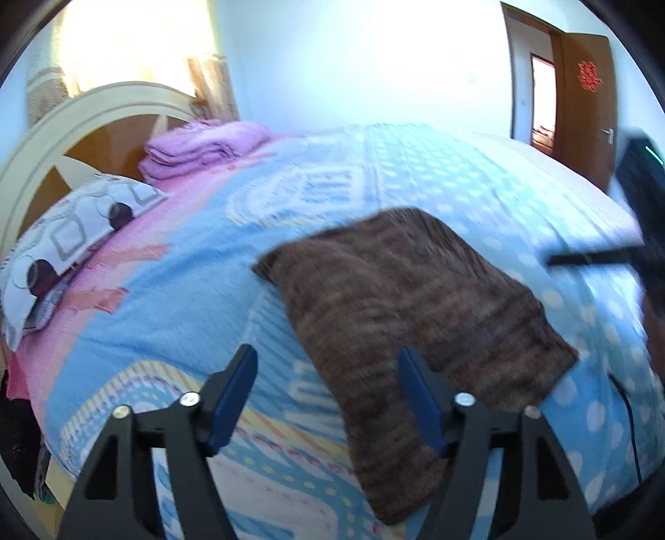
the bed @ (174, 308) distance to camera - 24.5 cm
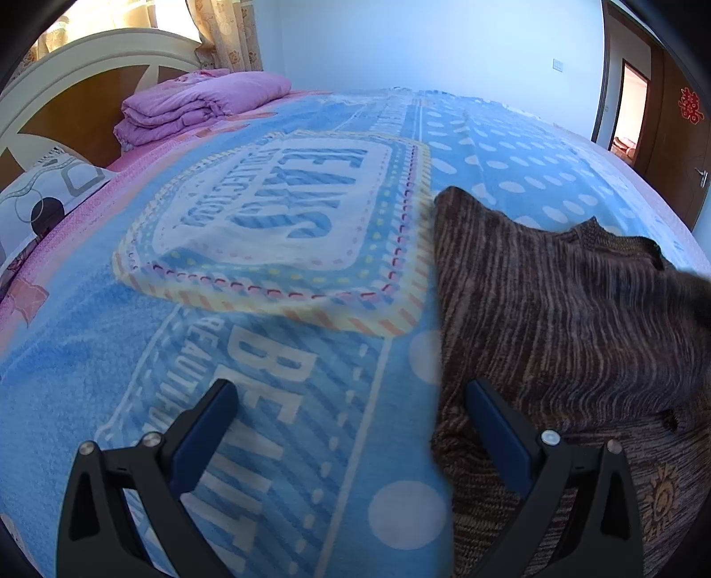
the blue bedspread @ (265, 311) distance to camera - 13.5 cm
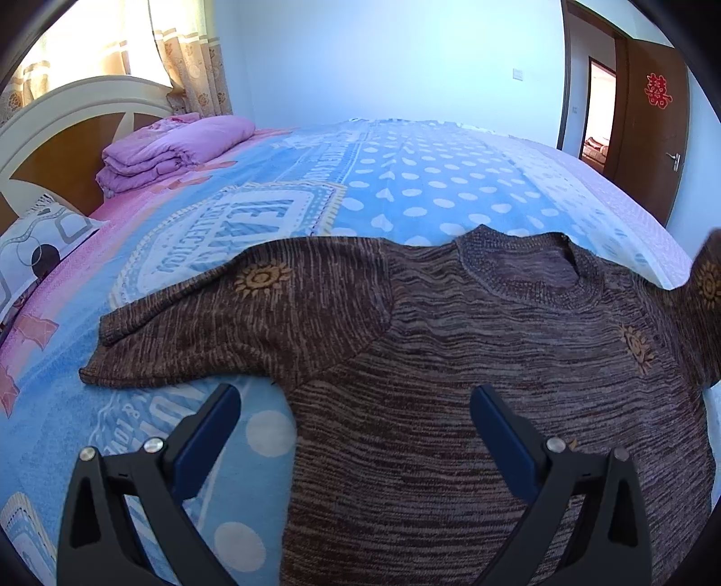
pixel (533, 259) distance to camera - 24.3 cm
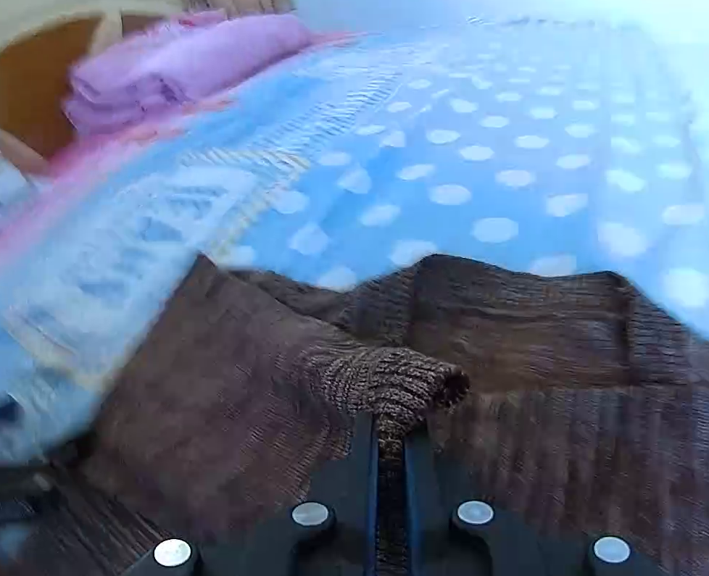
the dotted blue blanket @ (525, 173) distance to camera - 32.0 cm
